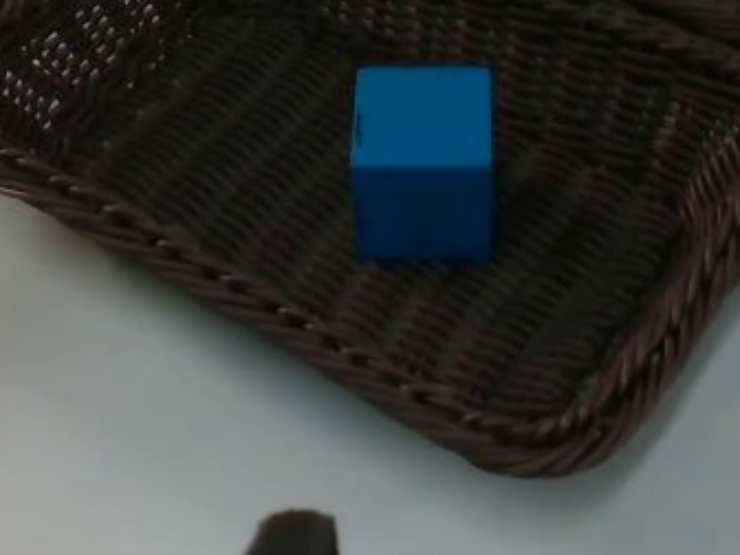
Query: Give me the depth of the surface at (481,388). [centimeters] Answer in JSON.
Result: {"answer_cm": 44.8}
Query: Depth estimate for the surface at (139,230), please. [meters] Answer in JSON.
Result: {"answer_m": 0.441}
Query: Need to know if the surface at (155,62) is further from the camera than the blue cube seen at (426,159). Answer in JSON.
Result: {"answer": true}
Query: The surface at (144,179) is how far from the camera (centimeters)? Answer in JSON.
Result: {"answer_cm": 51.9}
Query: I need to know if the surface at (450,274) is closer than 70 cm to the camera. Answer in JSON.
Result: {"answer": true}
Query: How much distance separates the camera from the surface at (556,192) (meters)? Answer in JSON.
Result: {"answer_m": 0.506}
